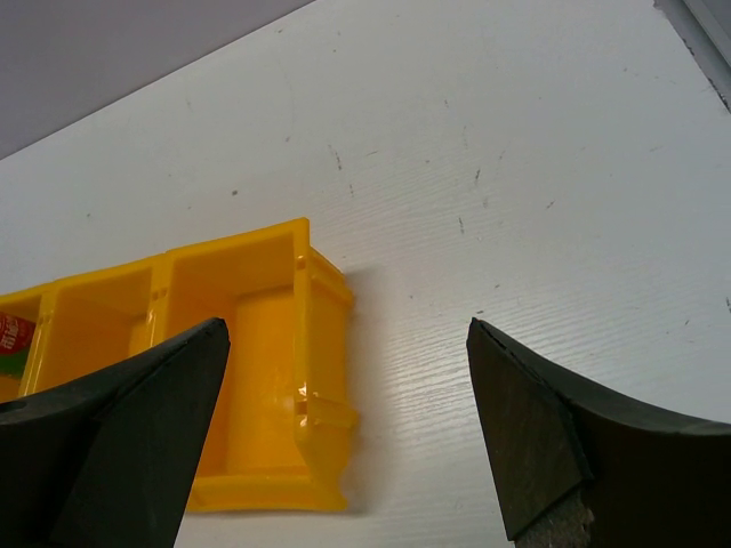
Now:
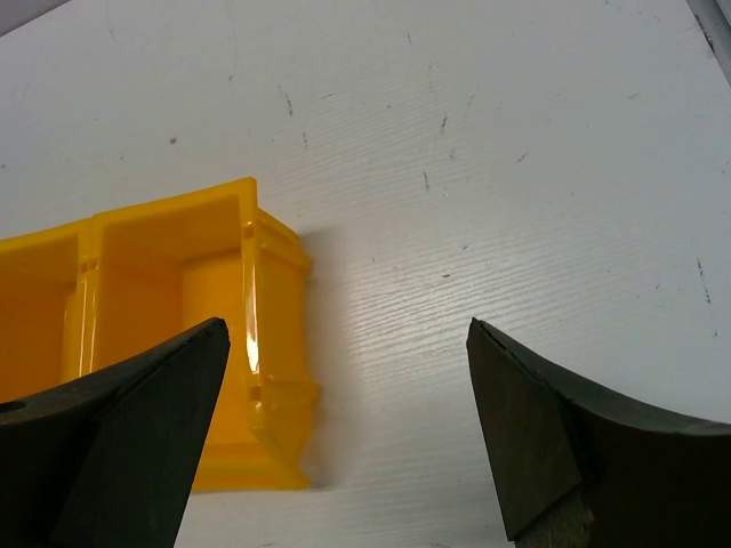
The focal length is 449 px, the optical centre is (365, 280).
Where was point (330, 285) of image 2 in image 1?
[371, 320]
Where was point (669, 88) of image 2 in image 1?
[688, 141]
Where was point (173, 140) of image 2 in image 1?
[234, 192]
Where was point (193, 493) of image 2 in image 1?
[234, 516]
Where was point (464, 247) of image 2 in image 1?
[497, 285]
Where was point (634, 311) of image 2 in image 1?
[664, 346]
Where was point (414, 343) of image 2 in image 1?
[449, 374]
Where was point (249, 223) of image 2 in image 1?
[301, 256]
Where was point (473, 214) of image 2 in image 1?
[505, 255]
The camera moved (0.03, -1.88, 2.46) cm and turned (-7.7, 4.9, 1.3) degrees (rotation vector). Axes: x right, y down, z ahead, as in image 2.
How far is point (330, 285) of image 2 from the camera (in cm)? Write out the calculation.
Same point in image 1: (371, 320)
Lens distortion: small
With the camera's turn undone = (371, 320) rotated by (7.7, -4.9, -1.3) degrees = (333, 260)
Parallax in y = 260 - 285 = -25 px
Pixels from centre = 260 - 280 = -20 px
Depth = (focal length * move down - pixels from centre * move ahead) / parallax = (449 * (-1.88) - (-20) * 2.46) / (-25) = (-844.12 - (-49.2)) / (-25) = -794.92 / (-25) = 31.8 cm
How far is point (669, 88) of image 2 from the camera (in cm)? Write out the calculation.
Same point in image 1: (688, 141)
Lens distortion: small
With the camera's turn undone = (688, 141) rotated by (7.7, -4.9, -1.3) degrees = (644, 75)
Parallax in x = 644 - 669 = -25 px
Pixels from centre = 644 - 365 = 279 px
Depth = (focal length * move right - pixels from centre * move ahead) / parallax = (449 * 0.03 - 279 * 2.46) / (-25) = (13.47 - 686.34) / (-25) = -672.87 / (-25) = 26.9 cm
